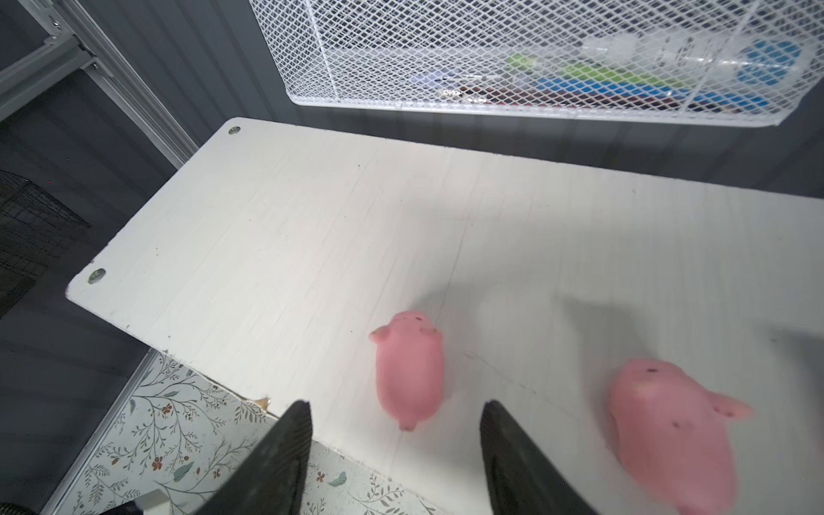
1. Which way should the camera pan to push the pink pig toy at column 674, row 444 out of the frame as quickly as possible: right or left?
left
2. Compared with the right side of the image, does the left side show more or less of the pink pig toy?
less
